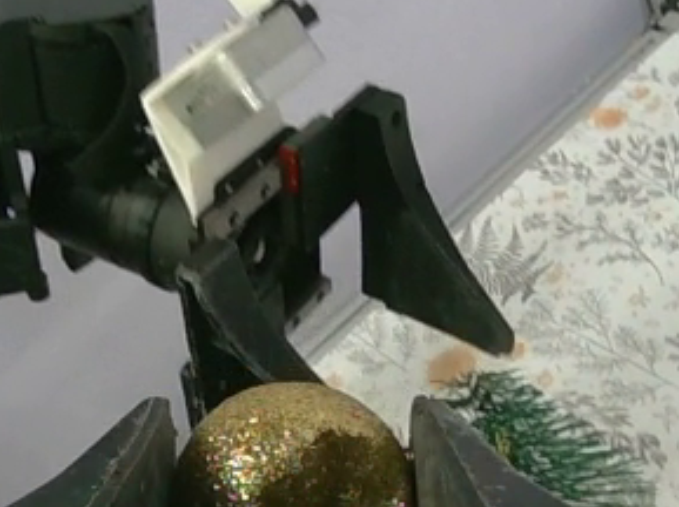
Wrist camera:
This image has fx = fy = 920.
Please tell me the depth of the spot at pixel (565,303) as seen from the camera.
It's about 78.5cm away.
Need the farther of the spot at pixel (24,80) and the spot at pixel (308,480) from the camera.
It's the spot at pixel (24,80).
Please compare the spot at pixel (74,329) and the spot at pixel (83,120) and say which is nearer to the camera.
I'd say the spot at pixel (83,120).
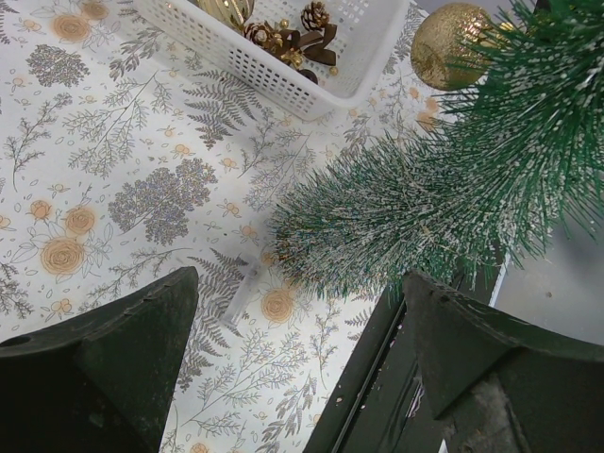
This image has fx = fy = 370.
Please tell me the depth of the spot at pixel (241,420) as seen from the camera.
It's about 39.6cm away.
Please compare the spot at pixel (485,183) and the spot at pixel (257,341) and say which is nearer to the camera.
I'd say the spot at pixel (485,183).
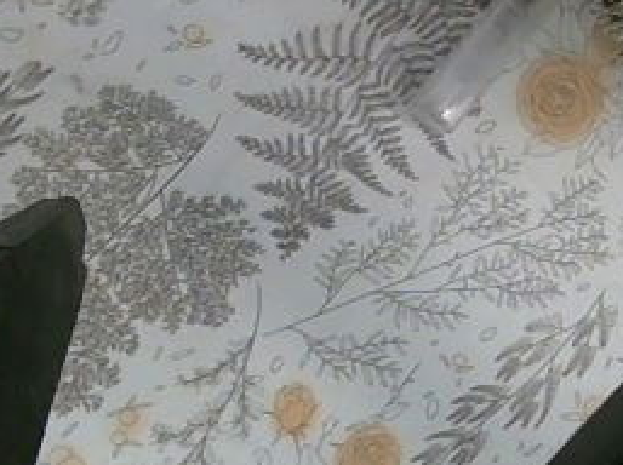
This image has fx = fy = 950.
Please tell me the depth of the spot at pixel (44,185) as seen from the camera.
It's about 38.0cm away.
